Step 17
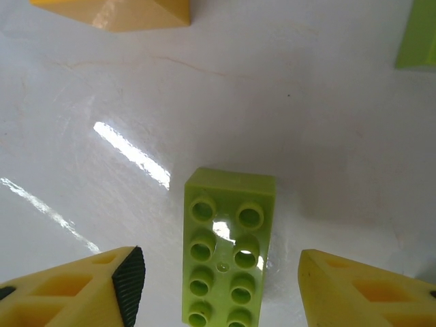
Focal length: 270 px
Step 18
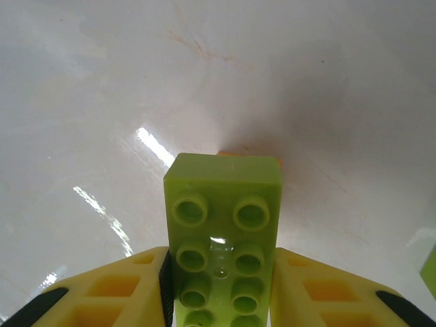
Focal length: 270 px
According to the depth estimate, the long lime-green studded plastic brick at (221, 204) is 3in from the camera.
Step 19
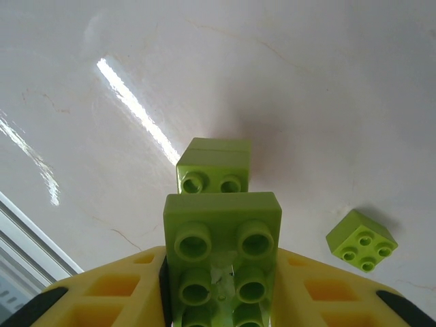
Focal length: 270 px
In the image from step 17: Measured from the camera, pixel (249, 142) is 4in away.
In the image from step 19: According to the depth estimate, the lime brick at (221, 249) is 3in from the camera.
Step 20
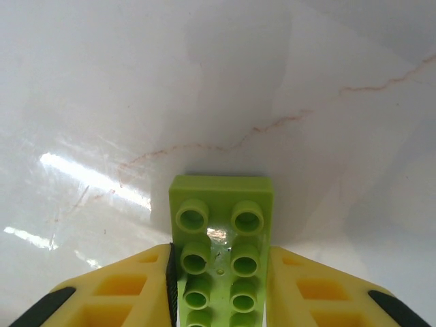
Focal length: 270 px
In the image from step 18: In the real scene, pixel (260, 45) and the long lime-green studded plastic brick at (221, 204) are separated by 3in, point to point.
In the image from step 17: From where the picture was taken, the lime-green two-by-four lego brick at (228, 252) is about 4in away.
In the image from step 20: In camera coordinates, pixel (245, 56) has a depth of 3in.
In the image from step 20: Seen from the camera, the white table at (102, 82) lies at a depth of 3in.
